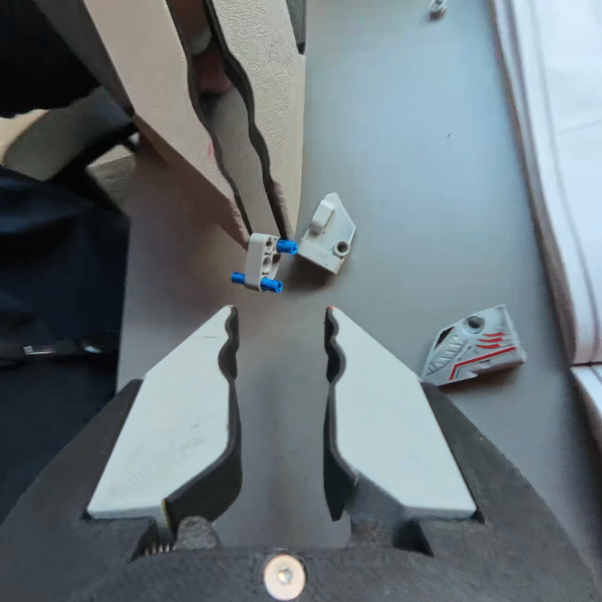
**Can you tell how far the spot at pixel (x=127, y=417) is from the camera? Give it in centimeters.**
7.6 centimetres

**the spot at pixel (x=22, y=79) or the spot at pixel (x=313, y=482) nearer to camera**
the spot at pixel (x=313, y=482)

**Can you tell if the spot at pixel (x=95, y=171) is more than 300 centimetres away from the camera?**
no

